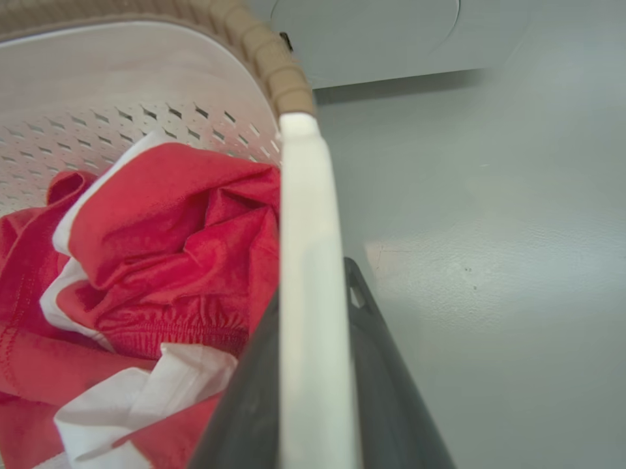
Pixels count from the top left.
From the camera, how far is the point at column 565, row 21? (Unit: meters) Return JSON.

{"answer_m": 0.231}

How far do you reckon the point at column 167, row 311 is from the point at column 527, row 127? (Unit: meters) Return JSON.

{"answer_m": 0.255}

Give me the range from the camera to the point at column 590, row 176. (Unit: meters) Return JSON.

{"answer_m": 0.207}

